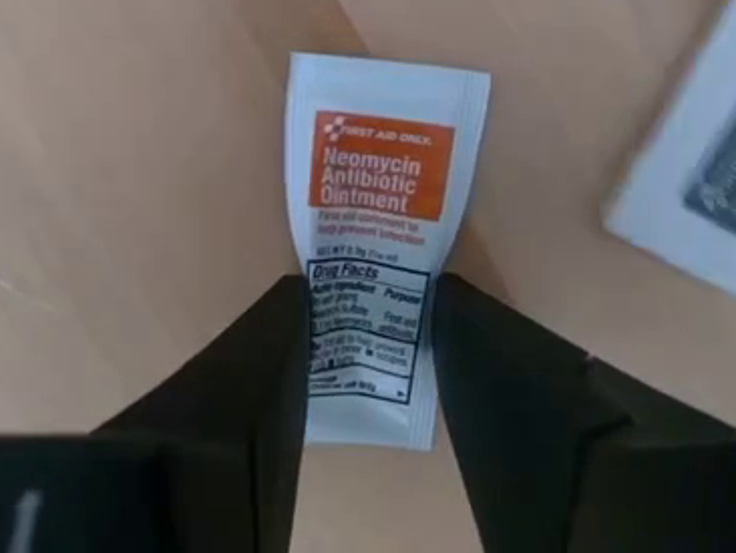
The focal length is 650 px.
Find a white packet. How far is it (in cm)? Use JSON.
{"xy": [383, 117], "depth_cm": 9.8}
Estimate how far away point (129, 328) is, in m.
0.109
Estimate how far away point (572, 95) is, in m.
0.100
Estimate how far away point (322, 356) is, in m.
0.105
